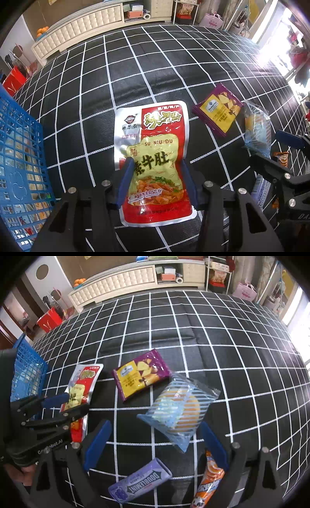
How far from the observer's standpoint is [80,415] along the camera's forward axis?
13.6 cm

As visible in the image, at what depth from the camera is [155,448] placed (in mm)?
132

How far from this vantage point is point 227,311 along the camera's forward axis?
209mm

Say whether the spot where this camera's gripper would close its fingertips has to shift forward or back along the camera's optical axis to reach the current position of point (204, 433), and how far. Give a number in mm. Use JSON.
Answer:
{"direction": "back", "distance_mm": 32}

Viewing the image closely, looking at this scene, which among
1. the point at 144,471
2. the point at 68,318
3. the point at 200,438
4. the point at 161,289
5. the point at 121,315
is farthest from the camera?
the point at 68,318

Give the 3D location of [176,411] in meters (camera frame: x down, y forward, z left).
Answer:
(0.026, 0.125, -0.022)

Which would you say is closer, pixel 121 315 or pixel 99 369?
pixel 99 369

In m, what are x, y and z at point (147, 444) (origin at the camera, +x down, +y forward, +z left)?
(0.071, 0.135, 0.010)

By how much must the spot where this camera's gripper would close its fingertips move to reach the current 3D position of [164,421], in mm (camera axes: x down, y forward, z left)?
(0, -6, -9)

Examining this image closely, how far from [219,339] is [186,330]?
0.208ft

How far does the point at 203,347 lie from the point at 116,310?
245 mm

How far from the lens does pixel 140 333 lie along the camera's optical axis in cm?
20.4

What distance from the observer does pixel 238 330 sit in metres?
0.183

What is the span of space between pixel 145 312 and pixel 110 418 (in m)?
0.231

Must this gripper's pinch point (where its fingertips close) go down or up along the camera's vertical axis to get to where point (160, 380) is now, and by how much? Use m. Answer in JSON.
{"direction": "up", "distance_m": 0.047}

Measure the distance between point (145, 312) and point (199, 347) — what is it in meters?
0.149

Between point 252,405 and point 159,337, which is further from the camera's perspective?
point 159,337

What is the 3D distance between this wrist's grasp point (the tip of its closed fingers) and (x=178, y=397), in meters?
0.036

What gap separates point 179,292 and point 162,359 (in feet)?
0.846

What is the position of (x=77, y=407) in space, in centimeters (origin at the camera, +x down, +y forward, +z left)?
(2.7, 13.8, 10.9)

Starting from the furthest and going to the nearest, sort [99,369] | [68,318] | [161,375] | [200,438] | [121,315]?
1. [68,318]
2. [121,315]
3. [99,369]
4. [161,375]
5. [200,438]

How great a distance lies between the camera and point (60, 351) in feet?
0.775

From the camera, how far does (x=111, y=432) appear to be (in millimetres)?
145

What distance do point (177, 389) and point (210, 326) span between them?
160mm

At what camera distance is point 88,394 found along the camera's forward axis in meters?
0.163

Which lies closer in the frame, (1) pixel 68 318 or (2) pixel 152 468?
(2) pixel 152 468

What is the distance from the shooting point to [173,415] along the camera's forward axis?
0.125m
